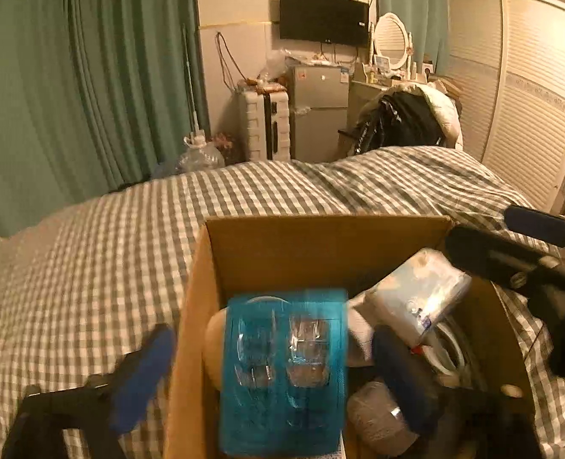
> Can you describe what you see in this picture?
An open box holding a translucent blue plastic item, a packet and other small things sits on a checked bed cover, with a suitcase, a small fridge and a mirror further back in the room.
> From the camera, how far is the open cardboard box @ <324, 236>? Answer in m. Format: JSON
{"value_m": 0.200}
> Where along the depth axis is the spot at pixel <487, 317>, counting from the camera? Answer in m. Format: JSON
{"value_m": 0.143}
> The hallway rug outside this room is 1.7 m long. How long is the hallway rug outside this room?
1.7 m
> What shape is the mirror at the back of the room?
Oval
> Camera distance of the spot at pixel <172, 134>? Answer in m. Format: JSON
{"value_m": 1.795}
> I'd like to know how much farther the grey checked bed cover @ <68, 287> is than the spot @ <379, 415> from where the camera is. Answer in m. Format: JSON
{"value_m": 0.124}
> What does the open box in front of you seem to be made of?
It seems to be made of brown cardboard.
